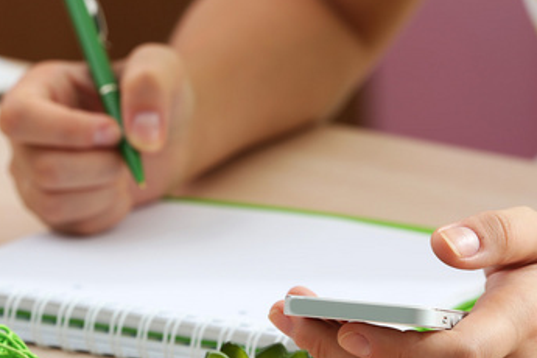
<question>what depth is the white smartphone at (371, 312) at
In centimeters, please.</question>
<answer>Roughly 79.2 centimeters.</answer>
